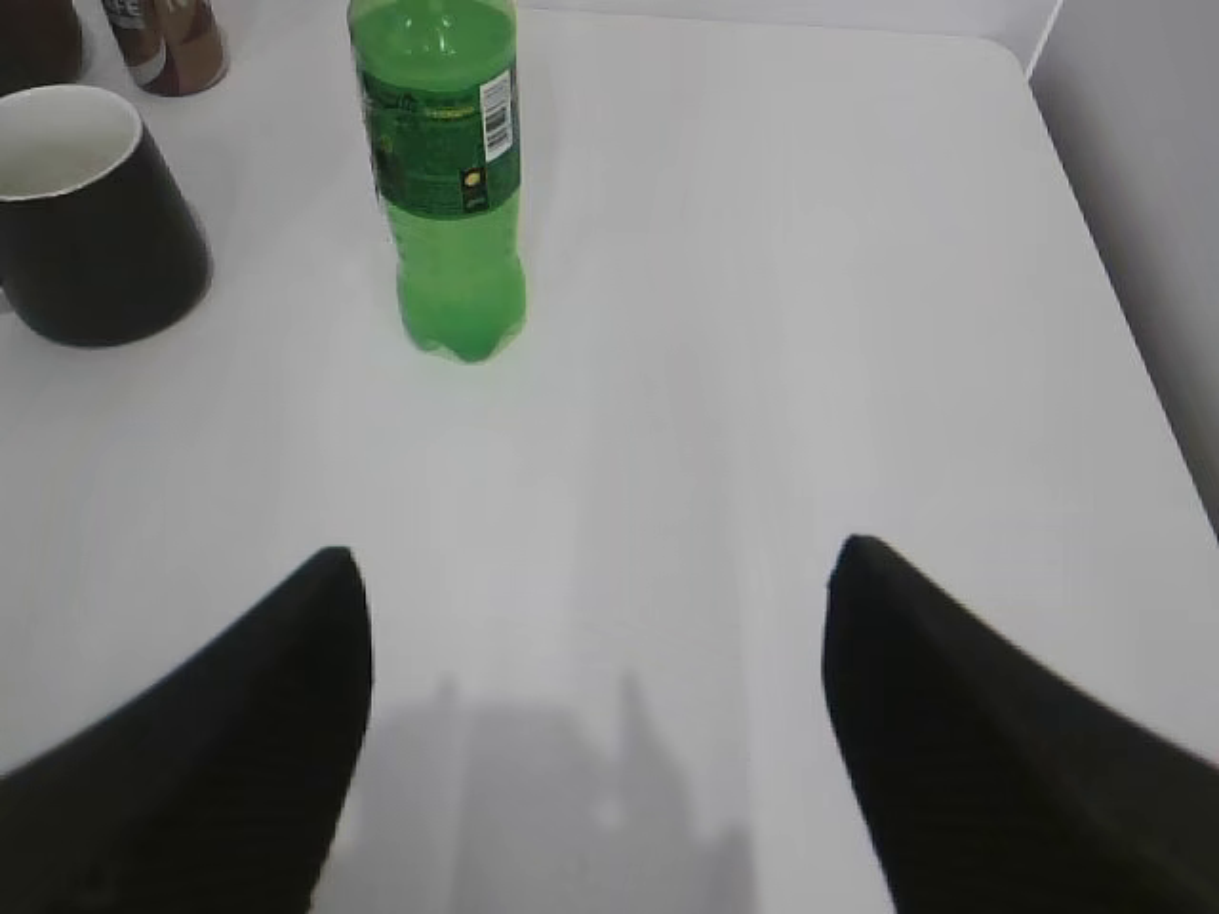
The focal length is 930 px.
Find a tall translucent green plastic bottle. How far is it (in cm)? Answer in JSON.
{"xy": [433, 58], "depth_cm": 32.0}
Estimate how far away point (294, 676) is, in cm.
9.3
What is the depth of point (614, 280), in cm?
47.4
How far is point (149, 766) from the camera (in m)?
0.073
